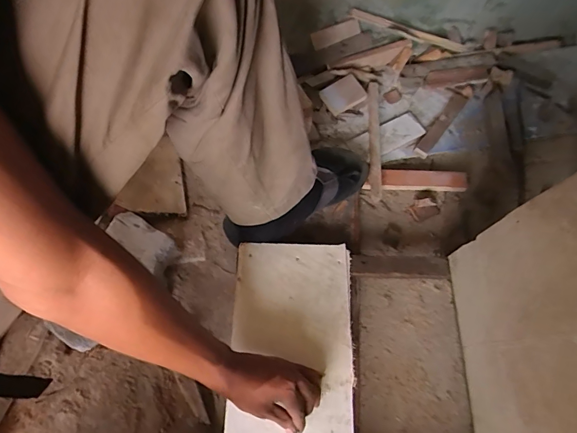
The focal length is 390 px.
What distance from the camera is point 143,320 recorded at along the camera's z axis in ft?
1.10

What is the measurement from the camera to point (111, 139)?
28.2cm

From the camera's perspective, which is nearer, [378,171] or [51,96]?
[51,96]

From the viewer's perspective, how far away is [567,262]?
0.39m

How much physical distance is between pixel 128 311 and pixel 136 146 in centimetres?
13.6

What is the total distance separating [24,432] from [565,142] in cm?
105.7

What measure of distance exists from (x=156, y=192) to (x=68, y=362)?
30.4cm

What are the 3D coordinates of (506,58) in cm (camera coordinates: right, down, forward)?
(48.3, -35.0, 86.3)

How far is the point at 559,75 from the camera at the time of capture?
2.932 feet

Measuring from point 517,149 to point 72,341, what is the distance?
0.84 m

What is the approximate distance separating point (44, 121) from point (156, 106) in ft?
0.23

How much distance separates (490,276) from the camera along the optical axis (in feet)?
1.72

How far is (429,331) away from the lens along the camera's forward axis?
0.63 metres

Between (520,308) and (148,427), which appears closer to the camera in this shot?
(520,308)

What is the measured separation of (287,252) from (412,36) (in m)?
0.55

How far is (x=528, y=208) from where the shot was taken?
1.430ft

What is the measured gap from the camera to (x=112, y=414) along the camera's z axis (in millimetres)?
565

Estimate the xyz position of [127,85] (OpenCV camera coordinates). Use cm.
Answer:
(-10.8, -8.7, 25.9)

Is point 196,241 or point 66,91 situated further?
point 196,241

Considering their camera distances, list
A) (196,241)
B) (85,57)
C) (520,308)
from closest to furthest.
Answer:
(85,57), (520,308), (196,241)

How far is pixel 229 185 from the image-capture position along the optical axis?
1.442 ft

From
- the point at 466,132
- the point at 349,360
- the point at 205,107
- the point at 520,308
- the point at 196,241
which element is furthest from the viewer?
the point at 466,132

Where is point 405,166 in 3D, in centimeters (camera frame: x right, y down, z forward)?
(22.7, -9.7, 75.5)
